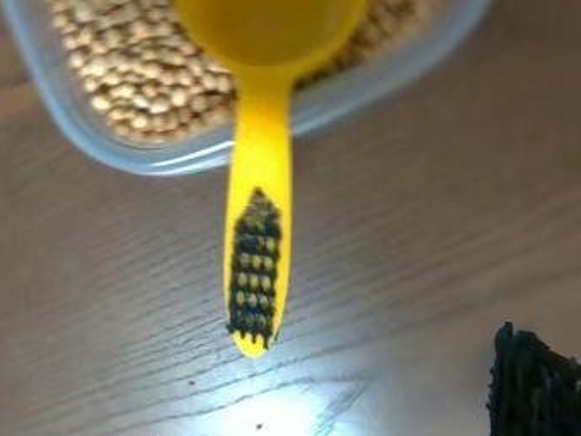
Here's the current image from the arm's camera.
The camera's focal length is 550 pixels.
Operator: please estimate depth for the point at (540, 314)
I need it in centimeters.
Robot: The camera sees the point at (540, 314) at a depth of 27.2 cm.
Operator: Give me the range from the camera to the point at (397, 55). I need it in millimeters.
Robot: The distance between the lens and the point at (397, 55) is 188 mm.
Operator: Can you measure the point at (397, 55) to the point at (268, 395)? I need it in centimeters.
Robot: Measured point to point, the point at (397, 55) and the point at (268, 395) are 17.1 cm apart.
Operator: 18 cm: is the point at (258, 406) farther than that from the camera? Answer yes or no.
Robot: yes
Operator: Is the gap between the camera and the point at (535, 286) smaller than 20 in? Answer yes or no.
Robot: yes
